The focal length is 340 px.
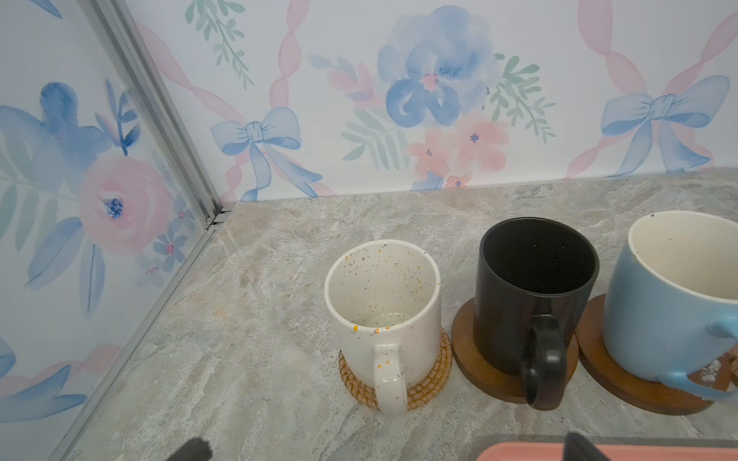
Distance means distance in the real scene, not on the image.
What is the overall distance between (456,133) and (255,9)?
0.300 meters

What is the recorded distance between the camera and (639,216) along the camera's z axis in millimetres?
407

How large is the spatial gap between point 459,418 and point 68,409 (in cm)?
41.7

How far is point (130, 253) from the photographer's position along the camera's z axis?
18.68 inches

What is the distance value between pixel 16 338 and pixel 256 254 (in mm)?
241

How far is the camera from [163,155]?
21.43 inches

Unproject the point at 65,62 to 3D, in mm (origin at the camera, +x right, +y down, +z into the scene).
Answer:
(-339, -175, 412)

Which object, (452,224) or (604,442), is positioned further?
(452,224)

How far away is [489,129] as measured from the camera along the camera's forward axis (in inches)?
19.50

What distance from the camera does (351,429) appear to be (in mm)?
278

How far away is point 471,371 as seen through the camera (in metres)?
0.287

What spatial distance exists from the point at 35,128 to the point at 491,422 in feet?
1.692

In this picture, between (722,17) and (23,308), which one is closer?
(23,308)

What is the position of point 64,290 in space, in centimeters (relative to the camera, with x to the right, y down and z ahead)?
(-33.4, 6.3, 38.7)

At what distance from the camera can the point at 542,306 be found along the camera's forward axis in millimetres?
223

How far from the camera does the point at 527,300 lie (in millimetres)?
224

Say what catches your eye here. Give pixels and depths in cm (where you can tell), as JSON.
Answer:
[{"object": "brown round coaster", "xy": [480, 363], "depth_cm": 29.0}, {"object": "black mug", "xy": [533, 284]}, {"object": "tan rattan coaster", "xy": [427, 390], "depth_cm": 28.6}, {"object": "light-blue mug", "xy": [683, 299], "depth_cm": 19.7}, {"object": "speckled cream mug", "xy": [382, 305], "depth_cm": 33.3}]

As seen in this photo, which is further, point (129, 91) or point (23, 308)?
point (129, 91)
